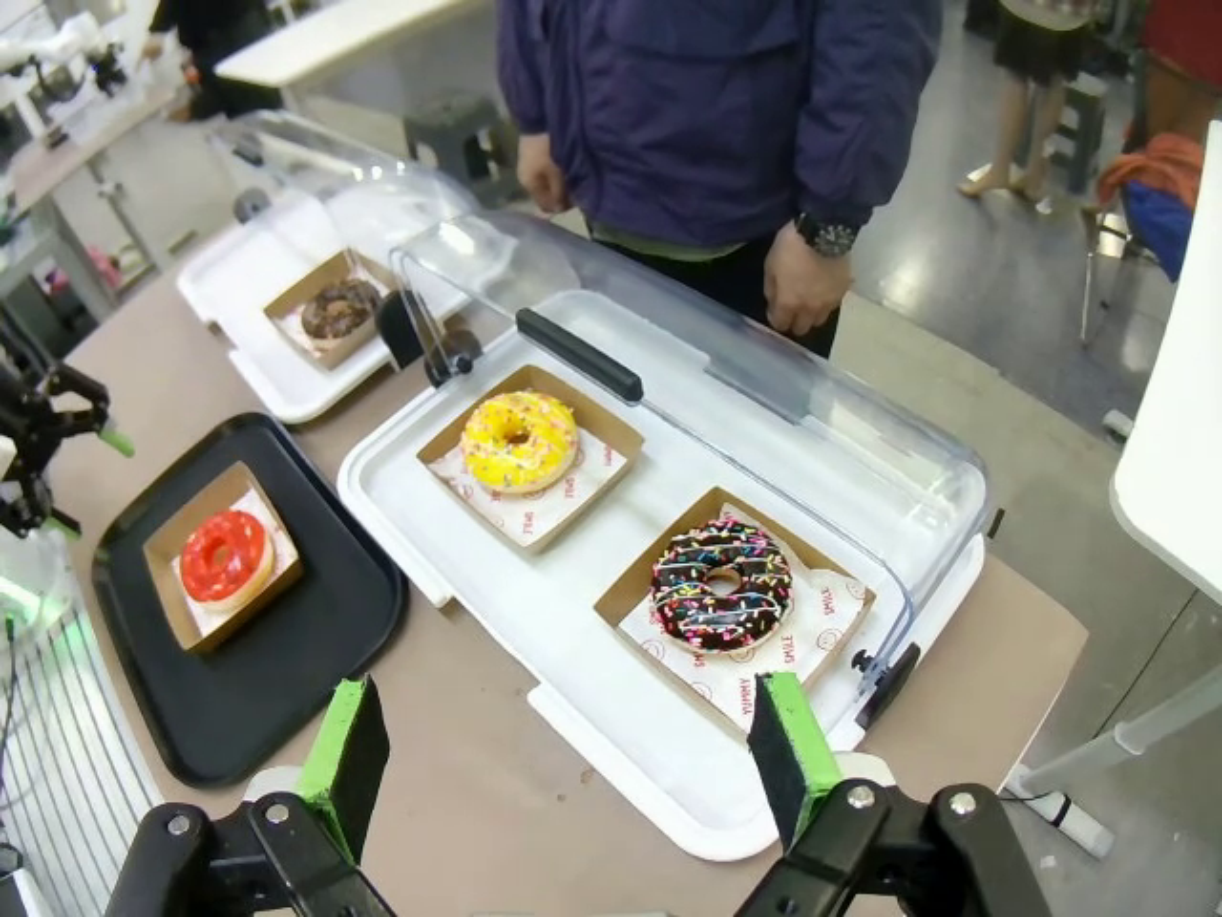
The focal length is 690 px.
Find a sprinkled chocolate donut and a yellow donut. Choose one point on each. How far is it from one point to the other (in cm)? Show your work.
Sprinkled chocolate donut: at (728, 553), depth ≈ 45.4 cm
Yellow donut: at (520, 438), depth ≈ 55.9 cm
Offset across the image ≈ 17.2 cm
Depth offset = 55.9 − 45.4 = 10.5 cm
Total distance = √(offset across the image² + depth offset²) = √(17.2² + 10.5²) = 20.2 cm
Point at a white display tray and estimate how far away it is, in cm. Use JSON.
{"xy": [663, 749], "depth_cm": 41.7}
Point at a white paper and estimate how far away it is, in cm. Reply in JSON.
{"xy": [829, 600], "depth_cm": 44.2}
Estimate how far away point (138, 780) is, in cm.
52.7
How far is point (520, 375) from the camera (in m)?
0.596
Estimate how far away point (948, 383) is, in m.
1.576
